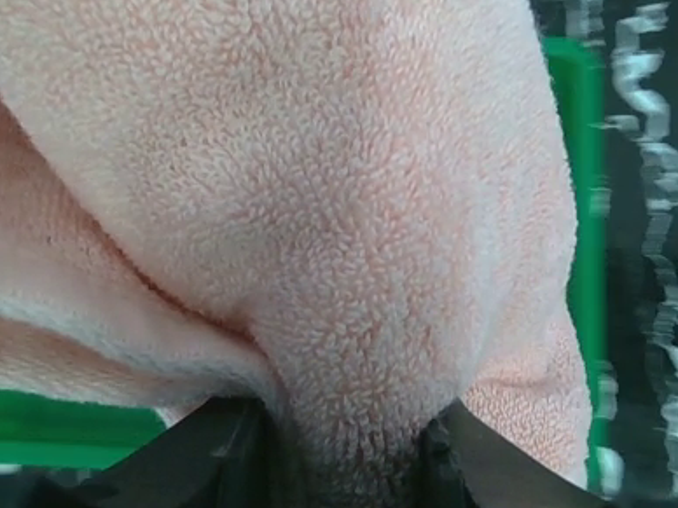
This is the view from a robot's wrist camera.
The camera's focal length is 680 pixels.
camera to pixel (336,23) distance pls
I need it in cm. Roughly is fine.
~10 centimeters
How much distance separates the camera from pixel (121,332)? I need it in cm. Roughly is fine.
~10 centimeters
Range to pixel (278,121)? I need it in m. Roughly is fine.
~0.10 meters
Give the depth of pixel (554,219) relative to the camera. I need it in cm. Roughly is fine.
~13 centimeters
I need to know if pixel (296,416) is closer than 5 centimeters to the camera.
Nope
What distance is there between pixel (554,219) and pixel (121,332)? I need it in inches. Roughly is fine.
~3 inches
